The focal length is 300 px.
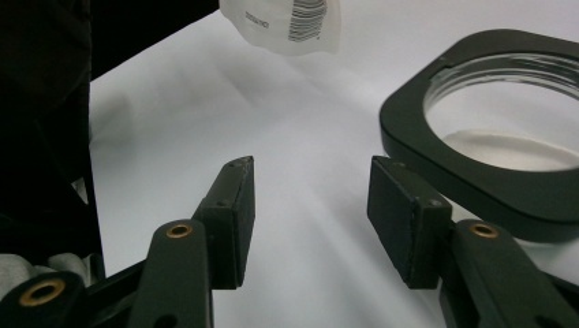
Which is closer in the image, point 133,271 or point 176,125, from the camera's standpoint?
point 133,271

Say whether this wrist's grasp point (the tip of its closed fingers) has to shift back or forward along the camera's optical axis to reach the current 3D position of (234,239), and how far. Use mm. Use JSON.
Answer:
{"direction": "back", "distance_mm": 39}

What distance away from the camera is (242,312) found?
164 mm

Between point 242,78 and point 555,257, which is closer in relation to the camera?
point 555,257

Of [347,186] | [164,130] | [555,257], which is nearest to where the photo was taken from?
[555,257]

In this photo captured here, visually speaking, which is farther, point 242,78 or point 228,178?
point 242,78

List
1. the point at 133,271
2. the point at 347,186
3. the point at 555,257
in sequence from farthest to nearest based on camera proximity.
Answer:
the point at 347,186, the point at 555,257, the point at 133,271

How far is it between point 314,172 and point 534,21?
217mm

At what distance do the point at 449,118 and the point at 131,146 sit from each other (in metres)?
0.281

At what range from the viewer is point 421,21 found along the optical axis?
281mm

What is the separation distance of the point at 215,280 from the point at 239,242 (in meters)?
0.012

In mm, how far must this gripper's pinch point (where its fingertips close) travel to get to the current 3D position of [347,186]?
87

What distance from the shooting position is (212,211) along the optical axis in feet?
0.238

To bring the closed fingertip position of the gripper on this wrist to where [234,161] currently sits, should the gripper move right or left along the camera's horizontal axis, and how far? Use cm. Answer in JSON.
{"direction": "left", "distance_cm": 2.8}

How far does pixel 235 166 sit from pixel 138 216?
0.565ft

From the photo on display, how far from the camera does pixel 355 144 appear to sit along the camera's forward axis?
213 mm

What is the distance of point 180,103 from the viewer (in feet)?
1.036

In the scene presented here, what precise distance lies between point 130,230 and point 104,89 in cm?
25.5

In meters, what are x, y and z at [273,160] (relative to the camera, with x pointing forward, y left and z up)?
(0.226, 0.011, 0.002)

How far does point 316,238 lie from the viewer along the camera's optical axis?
0.585ft

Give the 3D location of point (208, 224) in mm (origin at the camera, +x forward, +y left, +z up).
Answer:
(73, 20, -15)

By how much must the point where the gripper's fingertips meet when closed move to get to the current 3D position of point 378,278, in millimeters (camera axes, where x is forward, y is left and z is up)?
(42, -38, -53)

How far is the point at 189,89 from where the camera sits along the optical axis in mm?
328

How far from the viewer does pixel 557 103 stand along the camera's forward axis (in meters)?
0.186

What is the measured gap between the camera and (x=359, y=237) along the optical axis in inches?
6.73

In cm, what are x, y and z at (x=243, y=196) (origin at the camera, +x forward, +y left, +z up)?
(8.2, 1.2, -0.9)

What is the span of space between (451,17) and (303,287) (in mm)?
270
